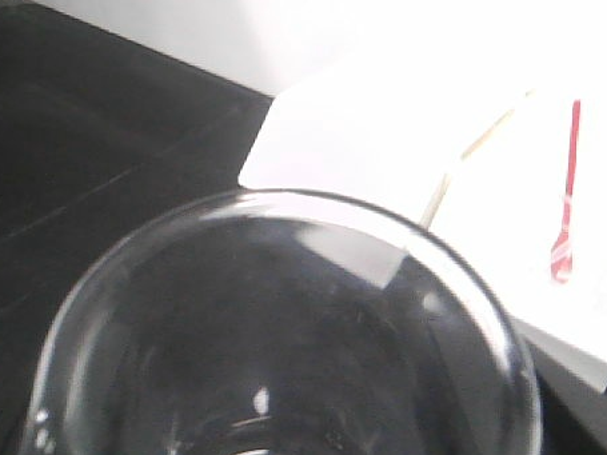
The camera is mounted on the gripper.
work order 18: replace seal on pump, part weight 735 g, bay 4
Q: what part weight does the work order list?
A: 735 g
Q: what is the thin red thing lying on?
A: it's lying on a white surface.
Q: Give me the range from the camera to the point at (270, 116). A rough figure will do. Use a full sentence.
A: The picture puts the point at (270, 116) at a depth of 55 centimeters.
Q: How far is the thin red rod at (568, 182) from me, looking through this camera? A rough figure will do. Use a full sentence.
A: From the viewpoint of this photo, the thin red rod at (568, 182) is 57 centimeters away.
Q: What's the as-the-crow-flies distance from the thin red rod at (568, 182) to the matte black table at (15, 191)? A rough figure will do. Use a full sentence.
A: The distance separating the thin red rod at (568, 182) and the matte black table at (15, 191) is roughly 50 centimeters.
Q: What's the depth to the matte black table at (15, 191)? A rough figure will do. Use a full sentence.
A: The matte black table at (15, 191) has a depth from the camera of 62 centimeters.
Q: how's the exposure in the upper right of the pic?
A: it's really bright and looks washed out there.
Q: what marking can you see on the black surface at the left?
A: a thin, faint straight line
